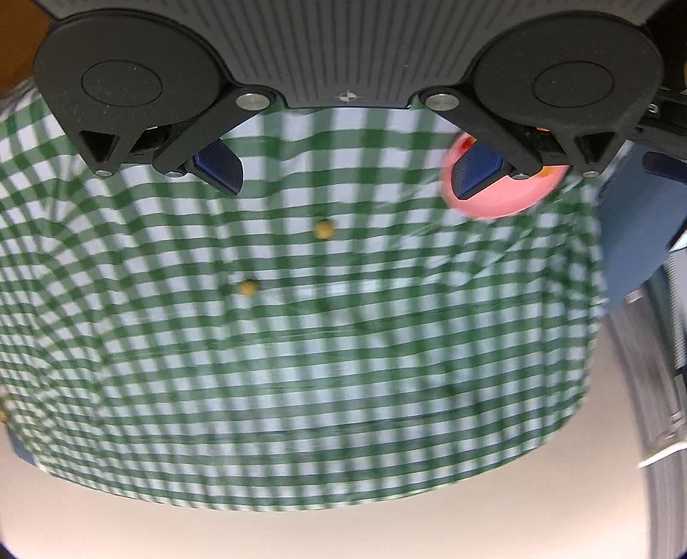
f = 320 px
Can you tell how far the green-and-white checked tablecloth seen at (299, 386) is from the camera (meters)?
Roughly 0.636 metres.
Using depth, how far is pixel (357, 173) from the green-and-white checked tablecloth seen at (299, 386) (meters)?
I get 0.450 metres.
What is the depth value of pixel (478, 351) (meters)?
Around 0.649 metres.
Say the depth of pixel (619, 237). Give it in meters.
It's roughly 0.390 metres from the lens.
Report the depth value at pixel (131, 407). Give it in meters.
It's 0.563 metres away.
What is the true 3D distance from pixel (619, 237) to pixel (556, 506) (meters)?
About 0.823 metres apart.
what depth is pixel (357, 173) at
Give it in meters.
That's 0.393 metres.
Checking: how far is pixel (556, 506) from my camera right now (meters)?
The depth is 0.612 metres.
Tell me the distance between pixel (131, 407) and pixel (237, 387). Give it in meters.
Looks like 0.274 metres.
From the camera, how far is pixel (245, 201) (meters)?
0.394 metres.
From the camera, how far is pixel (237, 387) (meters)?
Around 0.619 metres.
